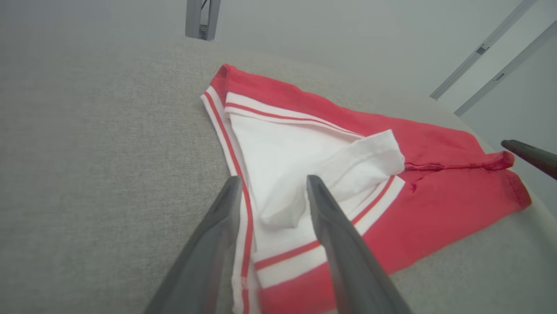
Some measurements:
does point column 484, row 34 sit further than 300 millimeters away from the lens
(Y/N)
Y.

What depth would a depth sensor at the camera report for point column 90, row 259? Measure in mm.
92 millimeters.

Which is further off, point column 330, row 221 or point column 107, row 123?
Point column 107, row 123.

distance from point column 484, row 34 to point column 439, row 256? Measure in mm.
1044 millimeters.

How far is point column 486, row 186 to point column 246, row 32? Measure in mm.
585 millimeters.

